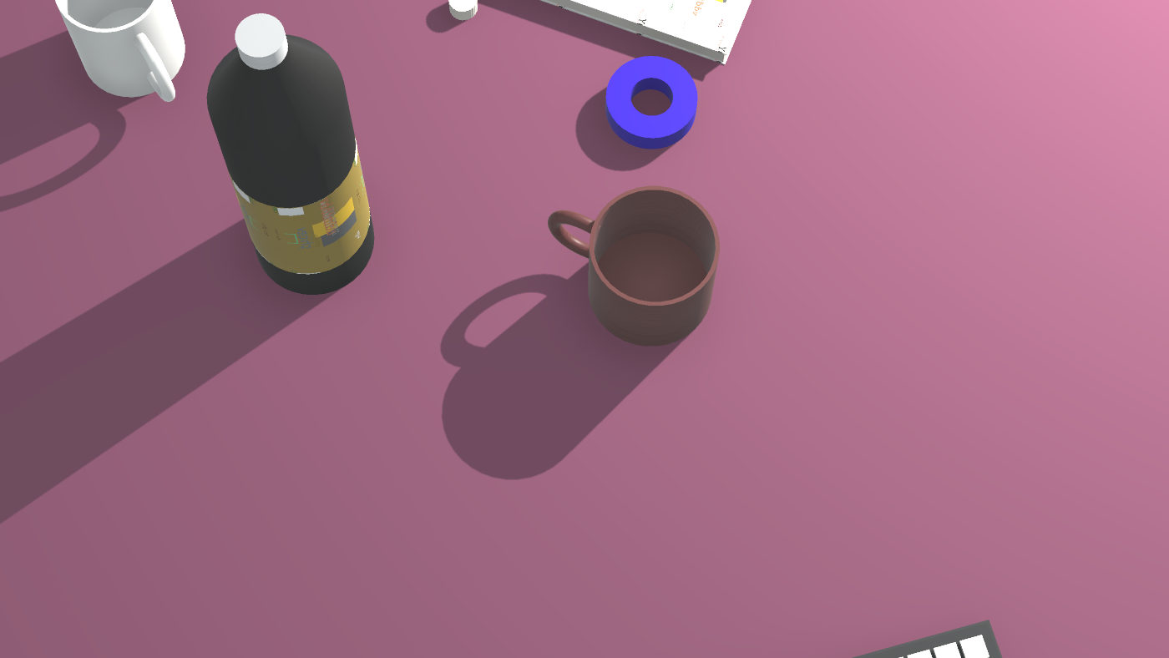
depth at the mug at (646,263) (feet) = 5
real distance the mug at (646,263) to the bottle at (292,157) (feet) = 1
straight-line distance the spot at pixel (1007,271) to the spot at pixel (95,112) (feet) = 2
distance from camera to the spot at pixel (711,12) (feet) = 5
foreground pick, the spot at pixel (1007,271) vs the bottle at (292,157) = bottle at (292,157)
